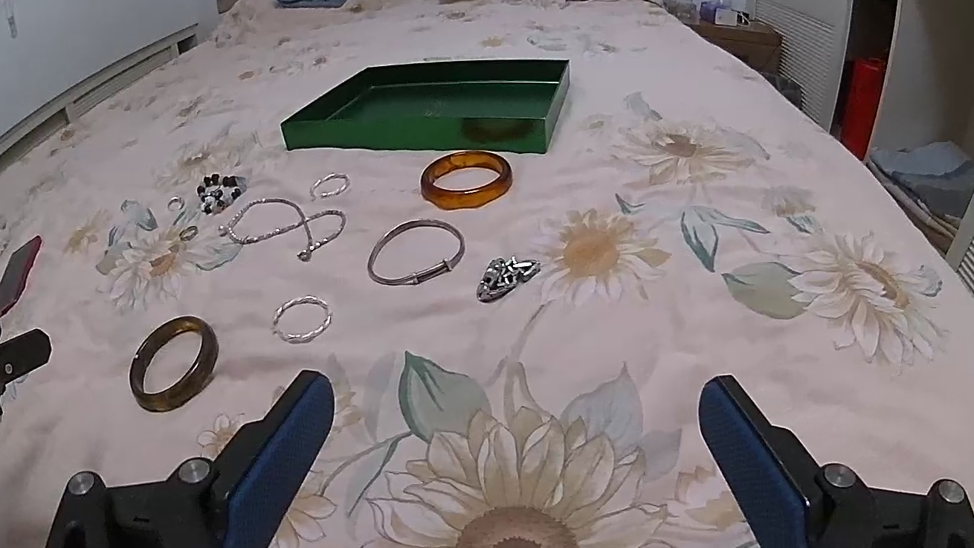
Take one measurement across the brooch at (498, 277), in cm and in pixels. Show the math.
Physical span ≈ 3.9 cm
Edges: (476, 292), (527, 259)
Apparent span = sqrt((527 - 476)^2 + (292 - 259)^2) = 61 px
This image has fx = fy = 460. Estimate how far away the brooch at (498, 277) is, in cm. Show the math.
Distance = focal length * physical span / apparent span = 460 * 3.9 / 61 = 29.4 cm
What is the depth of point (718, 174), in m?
0.364
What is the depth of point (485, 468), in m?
0.186
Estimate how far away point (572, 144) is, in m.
0.424
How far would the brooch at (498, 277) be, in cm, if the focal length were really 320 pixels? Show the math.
Distance = focal length * physical span / apparent span = 320 * 3.9 / 61 = 20.5 cm
